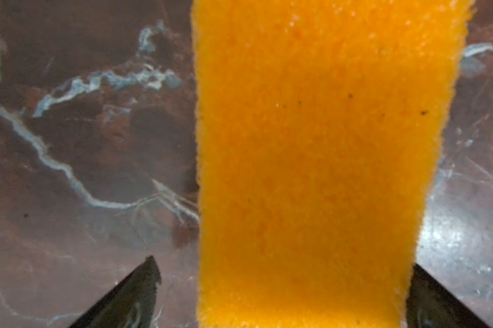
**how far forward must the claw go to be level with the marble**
2.5 cm

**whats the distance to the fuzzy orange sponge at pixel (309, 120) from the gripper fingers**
5.9 cm

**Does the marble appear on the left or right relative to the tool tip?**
left

